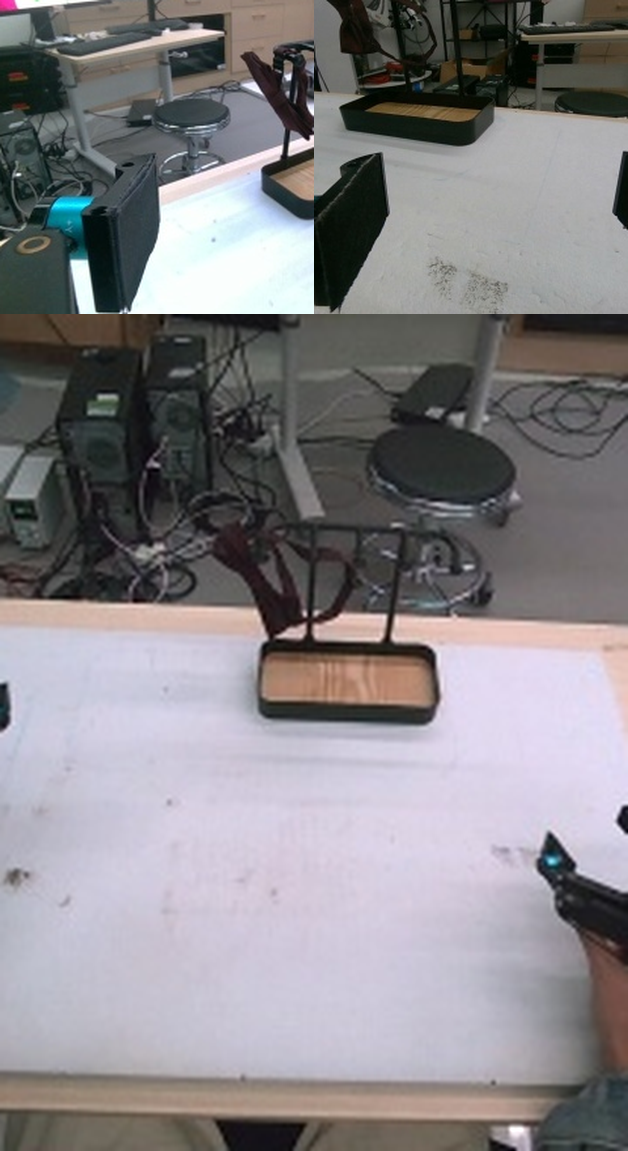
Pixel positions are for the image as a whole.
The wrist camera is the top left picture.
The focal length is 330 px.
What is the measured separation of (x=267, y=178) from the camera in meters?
0.41

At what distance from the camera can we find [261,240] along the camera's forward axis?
14.07 inches

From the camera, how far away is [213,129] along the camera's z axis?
1237 millimetres

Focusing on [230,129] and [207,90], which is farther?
[207,90]

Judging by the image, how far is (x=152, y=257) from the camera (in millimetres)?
362

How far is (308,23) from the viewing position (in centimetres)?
306.3

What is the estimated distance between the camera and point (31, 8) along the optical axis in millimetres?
1501

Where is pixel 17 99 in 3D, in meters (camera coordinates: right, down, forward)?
(-0.976, -0.413, 2.605)

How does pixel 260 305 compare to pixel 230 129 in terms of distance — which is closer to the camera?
pixel 260 305

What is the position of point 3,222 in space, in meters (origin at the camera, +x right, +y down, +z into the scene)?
(-0.607, 0.267, 1.474)

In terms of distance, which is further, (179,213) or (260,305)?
(179,213)

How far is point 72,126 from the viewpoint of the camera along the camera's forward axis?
2399 millimetres

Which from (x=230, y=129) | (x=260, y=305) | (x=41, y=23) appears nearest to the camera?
(x=260, y=305)

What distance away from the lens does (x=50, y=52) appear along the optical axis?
1.45 meters

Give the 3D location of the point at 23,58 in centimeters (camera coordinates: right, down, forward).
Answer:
(-90.0, -68.3, 250.8)

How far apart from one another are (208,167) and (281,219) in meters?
1.18

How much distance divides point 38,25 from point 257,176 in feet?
4.82

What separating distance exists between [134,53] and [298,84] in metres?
1.16

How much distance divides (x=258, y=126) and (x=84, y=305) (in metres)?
1.99

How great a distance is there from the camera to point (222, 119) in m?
1.25

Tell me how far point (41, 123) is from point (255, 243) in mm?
2356

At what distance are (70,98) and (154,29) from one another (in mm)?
547

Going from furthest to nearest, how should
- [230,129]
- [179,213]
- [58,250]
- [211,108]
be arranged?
[230,129] → [211,108] → [179,213] → [58,250]
